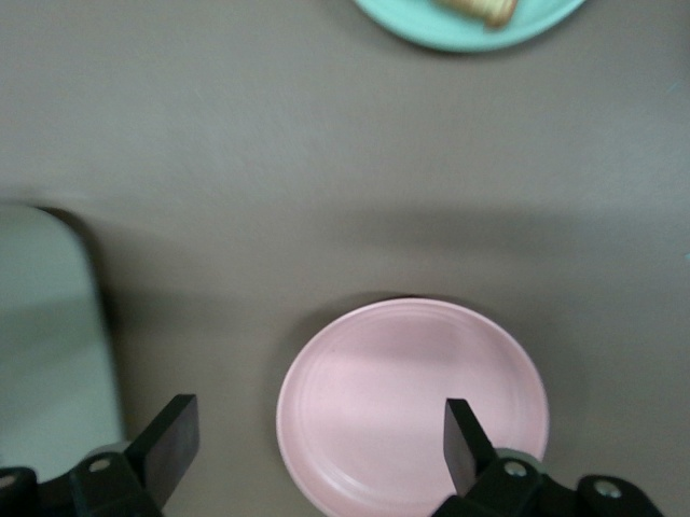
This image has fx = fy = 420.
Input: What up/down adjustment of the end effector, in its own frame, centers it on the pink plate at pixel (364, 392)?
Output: In the gripper's frame, the vertical correction needed to align with the pink plate at pixel (364, 392) is 5.5 centimeters down.
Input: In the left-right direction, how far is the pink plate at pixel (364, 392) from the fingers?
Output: I'd say 2.3 centimeters right.
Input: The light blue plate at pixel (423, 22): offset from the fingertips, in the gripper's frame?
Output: You'd move 5.9 centimeters right, 21.0 centimeters up and 12.6 centimeters forward.
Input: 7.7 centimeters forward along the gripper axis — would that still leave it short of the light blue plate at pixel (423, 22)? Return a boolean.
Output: true
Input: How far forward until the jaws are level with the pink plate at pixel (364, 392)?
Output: About 16.3 centimeters, forward only.
